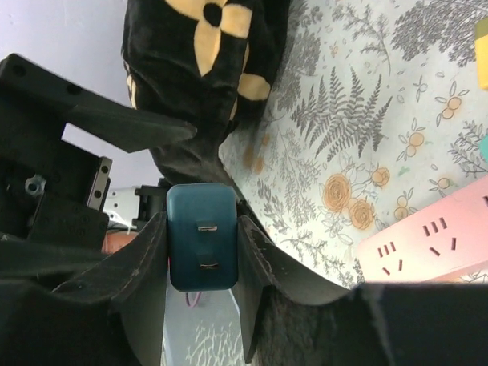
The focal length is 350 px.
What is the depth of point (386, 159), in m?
0.301
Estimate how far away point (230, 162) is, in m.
0.620
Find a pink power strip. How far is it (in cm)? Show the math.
Location: (477, 229)
Edges: (440, 200), (467, 273)
Size in the image = sqrt((467 - 440)^2 + (273 - 200)^2) = 78 px
Actual size: about 4.6 cm
Distance = focal length * actual size / size in the image = 350 * 4.6 / 78 = 20.6 cm
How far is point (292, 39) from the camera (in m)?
0.470
